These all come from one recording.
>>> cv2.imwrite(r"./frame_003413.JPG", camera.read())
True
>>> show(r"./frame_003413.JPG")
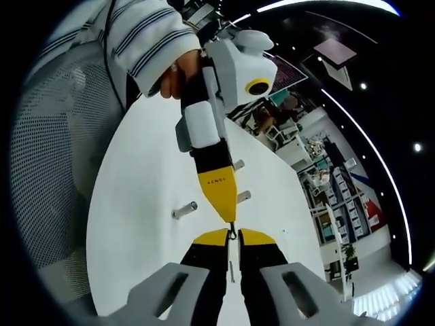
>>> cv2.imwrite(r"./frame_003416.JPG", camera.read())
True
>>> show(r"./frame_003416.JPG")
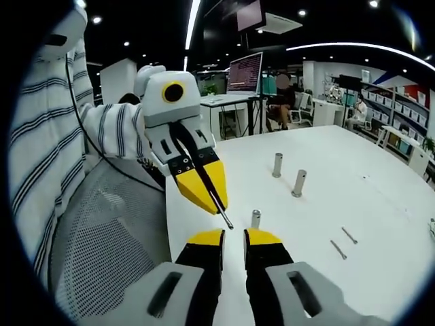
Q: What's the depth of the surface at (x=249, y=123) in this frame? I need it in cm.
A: 91.0 cm.
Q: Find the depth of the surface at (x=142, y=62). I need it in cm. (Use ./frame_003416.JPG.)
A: That's 322.3 cm.
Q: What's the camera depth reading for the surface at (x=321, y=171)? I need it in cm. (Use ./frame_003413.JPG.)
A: About 333.5 cm from the camera.
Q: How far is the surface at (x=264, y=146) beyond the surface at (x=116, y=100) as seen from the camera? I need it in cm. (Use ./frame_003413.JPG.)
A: The surface at (x=264, y=146) sits 58.4 cm further back.
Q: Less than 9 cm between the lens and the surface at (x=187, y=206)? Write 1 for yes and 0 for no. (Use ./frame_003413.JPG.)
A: 0
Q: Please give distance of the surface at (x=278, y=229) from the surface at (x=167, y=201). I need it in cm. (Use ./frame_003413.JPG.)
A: Estimated: 41.4 cm.
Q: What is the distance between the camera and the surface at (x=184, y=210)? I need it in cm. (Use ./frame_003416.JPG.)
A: Roughly 29.4 cm from the viewpoint.
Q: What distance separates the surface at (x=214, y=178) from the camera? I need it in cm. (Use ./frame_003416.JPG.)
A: That's 13.4 cm.
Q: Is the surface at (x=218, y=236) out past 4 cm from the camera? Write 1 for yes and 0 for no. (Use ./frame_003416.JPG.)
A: 1
